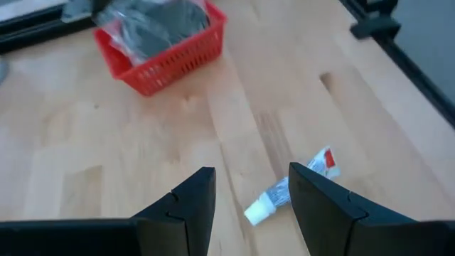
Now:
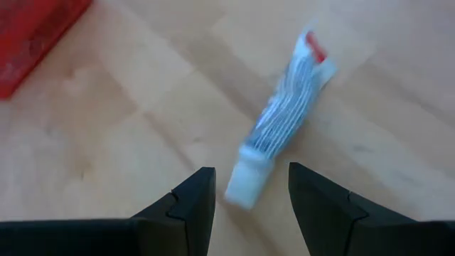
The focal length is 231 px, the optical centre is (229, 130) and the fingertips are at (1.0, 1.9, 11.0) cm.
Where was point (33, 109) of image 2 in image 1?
[159, 109]
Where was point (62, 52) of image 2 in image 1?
[186, 81]
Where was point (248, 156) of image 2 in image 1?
[265, 199]
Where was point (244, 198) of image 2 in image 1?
[253, 220]
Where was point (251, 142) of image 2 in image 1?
[269, 193]
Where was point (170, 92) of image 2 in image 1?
[238, 137]
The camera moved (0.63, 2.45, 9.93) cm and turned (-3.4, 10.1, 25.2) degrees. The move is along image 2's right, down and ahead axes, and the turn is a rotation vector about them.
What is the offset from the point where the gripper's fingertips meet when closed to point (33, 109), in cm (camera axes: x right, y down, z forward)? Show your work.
Same point in image 1: (159, 109)
Lens distortion: small
Without the rotation = (159, 109) rotated by (3.4, -10.1, -25.2) degrees = (107, 137)
Parallax in x = 107 - 33 = 74 px
Pixels from centre = 107 - 229 = -122 px
Depth = (focal length · move right - pixels from centre · move ahead) / parallax = (231 · 0.63 - (-122) · 9.93) / 74 = (145.53 - (-1211.46)) / 74 = 1356.99 / 74 = 18.3 cm
Right of the camera ≈ -15.7 cm
Down from the camera ≈ -1.7 cm
Offset = (right, down, depth) - fingertips = (-15.7, -1.7, 18.3) - (1.0, 1.9, 11.0) = (-16.7, -3.6, 7.3) cm
Between the fingers? no
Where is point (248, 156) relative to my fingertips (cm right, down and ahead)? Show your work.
Same point in image 1: (265, 199)
Lens distortion: small, but the point shifts too little to triangulate reliably
Estimated depth ≈ 11.6 cm
Right of the camera = (x - centre x) · depth / focal length = (248 - 229) · 11.6 / 231 = 1.0 cm
Down from the camera = (y - centre y) · depth / focal length = (156 - 130) · 11.6 / 231 = 1.3 cm
Offset = (right, down, depth) - fingertips = (1.0, 1.3, 11.6) - (1.0, 1.9, 11.0) = (0.0, -0.6, 0.6) cm
Between the fingers? maybe
